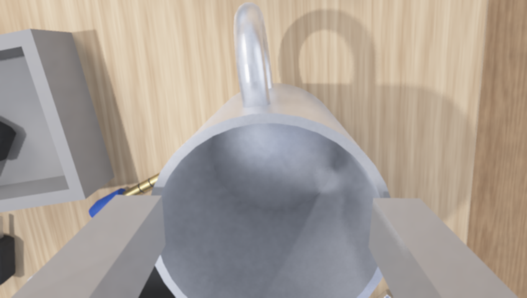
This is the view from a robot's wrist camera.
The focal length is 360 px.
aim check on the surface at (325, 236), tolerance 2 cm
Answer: No.
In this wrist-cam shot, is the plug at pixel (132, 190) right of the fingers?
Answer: No.
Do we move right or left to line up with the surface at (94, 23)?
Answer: Left.
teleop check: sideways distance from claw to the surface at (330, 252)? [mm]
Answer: 28 mm to the right.
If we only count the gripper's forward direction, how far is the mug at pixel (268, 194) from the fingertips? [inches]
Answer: 4.2 in.
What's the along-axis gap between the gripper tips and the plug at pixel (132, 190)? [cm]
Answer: 10.3 cm.
